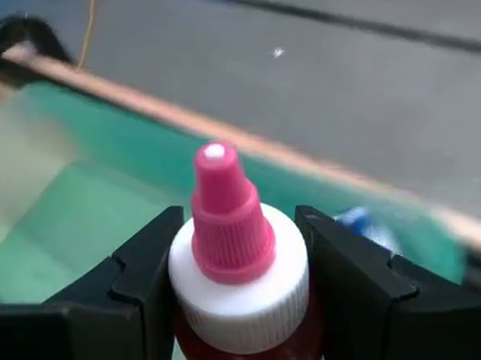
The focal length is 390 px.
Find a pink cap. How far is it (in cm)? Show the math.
Position in the image: (232, 242)
Opposite edges: (193, 214), (261, 212)
Size in pixels = √((261 - 193)² + (214 - 212)²) = 68 px
Actual size ≈ 1.2 cm
Depth = focal length · actual size / size in pixels = 390 · 1.2 / 68 = 6.9 cm
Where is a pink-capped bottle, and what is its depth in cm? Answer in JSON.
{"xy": [249, 321], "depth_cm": 7.0}
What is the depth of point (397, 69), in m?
1.39
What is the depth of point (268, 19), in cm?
170.0
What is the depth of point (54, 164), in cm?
29.4
